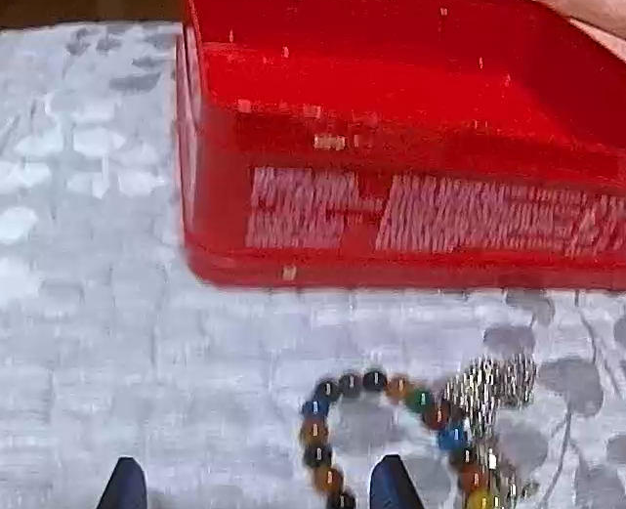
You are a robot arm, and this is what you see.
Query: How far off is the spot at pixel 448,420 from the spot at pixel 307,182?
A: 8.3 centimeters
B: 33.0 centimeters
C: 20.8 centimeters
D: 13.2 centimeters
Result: A: 8.3 centimeters
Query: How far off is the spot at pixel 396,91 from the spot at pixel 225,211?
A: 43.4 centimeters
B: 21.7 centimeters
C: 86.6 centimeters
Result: B: 21.7 centimeters
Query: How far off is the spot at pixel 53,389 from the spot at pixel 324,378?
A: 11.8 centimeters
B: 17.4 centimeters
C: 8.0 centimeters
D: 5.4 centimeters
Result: C: 8.0 centimeters
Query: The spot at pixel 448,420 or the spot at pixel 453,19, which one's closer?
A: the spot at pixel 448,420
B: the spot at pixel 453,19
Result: A: the spot at pixel 448,420
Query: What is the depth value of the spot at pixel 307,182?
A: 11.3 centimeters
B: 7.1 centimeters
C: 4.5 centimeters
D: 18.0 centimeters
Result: D: 18.0 centimeters
